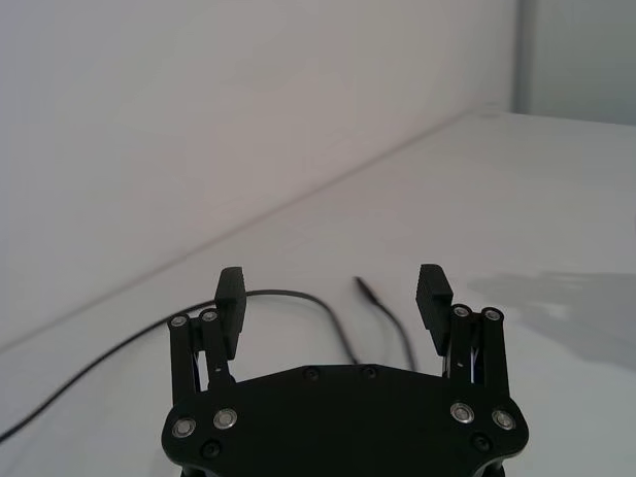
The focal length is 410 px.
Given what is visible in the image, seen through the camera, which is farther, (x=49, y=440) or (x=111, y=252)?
(x=111, y=252)

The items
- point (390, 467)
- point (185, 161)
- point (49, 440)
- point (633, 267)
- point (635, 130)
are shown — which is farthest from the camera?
point (635, 130)

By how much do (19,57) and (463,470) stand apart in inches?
16.08

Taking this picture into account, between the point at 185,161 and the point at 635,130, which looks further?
the point at 635,130

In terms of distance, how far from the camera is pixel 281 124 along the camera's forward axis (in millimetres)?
526

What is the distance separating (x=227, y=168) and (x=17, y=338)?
0.910 ft

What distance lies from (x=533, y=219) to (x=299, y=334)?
298mm

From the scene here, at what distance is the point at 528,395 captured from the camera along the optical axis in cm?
27.3

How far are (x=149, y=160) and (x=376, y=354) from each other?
0.299 metres

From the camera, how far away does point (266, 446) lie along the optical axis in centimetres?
9.2

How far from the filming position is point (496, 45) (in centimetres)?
82.6

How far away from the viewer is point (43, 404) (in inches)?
13.08

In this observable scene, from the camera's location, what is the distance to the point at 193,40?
0.413 meters

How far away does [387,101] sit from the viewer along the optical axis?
65.4 cm

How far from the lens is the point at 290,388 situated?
0.106 metres

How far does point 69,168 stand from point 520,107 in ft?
2.811

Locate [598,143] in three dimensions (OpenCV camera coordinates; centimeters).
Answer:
(42.9, -14.5, 61.6)

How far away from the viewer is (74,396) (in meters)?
0.336

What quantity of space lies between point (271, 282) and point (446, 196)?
27.8cm

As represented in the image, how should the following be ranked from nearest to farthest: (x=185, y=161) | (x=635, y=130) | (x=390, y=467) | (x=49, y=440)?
(x=390, y=467)
(x=49, y=440)
(x=185, y=161)
(x=635, y=130)

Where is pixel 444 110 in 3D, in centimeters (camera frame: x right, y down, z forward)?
(24.3, -24.5, 77.7)

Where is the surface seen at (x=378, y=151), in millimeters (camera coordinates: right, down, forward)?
(102, -145, 681)
